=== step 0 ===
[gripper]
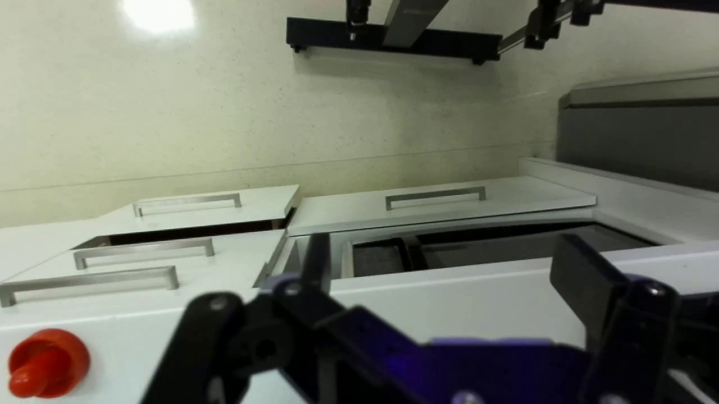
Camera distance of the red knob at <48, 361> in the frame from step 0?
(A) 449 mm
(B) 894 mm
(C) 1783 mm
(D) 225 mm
(A) 449 mm
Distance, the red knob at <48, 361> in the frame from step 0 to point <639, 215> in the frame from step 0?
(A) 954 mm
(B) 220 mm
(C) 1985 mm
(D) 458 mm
(A) 954 mm
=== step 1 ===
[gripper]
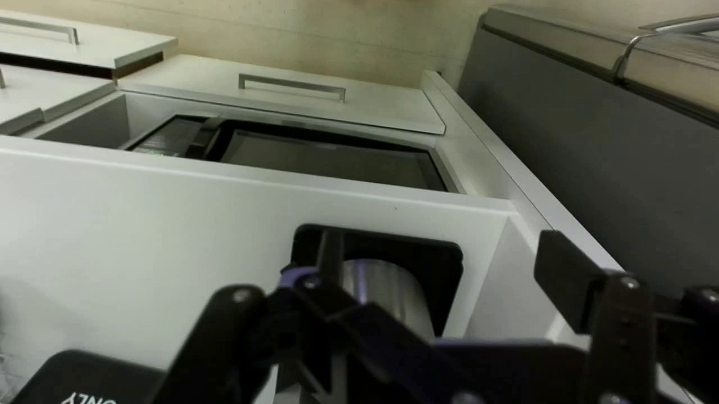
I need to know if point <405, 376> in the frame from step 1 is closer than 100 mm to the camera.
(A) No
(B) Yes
(B) Yes
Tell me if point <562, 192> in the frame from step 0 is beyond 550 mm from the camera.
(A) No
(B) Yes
(B) Yes
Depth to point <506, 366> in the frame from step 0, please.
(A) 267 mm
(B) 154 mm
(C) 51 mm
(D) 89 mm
(D) 89 mm
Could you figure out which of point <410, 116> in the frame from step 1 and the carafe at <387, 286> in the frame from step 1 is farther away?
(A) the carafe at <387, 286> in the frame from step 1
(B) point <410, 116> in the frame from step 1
(B) point <410, 116> in the frame from step 1
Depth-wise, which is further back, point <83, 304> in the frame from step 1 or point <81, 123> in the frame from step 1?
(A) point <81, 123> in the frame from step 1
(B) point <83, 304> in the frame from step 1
(A) point <81, 123> in the frame from step 1
